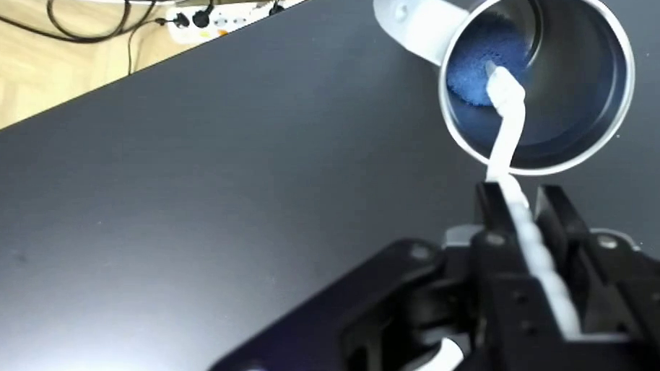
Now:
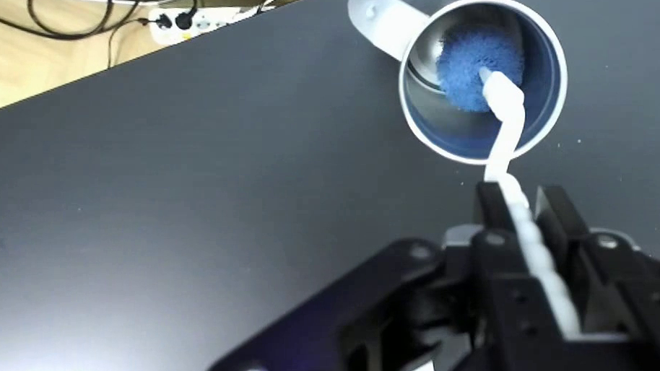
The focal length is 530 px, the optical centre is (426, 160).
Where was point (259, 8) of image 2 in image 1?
[276, 2]
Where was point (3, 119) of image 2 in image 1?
[19, 135]
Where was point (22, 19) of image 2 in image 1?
[42, 25]
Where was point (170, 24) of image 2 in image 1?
[187, 22]
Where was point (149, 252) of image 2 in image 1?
[175, 266]
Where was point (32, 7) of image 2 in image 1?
[51, 12]
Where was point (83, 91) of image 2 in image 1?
[98, 103]
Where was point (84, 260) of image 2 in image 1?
[110, 276]
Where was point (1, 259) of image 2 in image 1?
[28, 277]
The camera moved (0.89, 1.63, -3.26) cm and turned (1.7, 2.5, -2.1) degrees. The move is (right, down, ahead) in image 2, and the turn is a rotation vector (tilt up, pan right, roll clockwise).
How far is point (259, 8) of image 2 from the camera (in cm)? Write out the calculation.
Same point in image 1: (276, 2)
Lens distortion: small
With the camera's turn undone = (276, 2) rotated by (-1.7, -2.5, 2.1) degrees = (258, 11)
Shift in y = 11 - 8 = 3 px, too small to triangulate
Estimated depth: about 115.0 cm
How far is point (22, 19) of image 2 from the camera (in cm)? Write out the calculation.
Same point in image 1: (42, 25)
Lens distortion: small
With the camera's turn undone = (42, 25) rotated by (-1.7, -2.5, 2.1) degrees = (14, 23)
Shift in x = 14 - 22 = -8 px, too small to triangulate
Estimated depth: about 119.5 cm
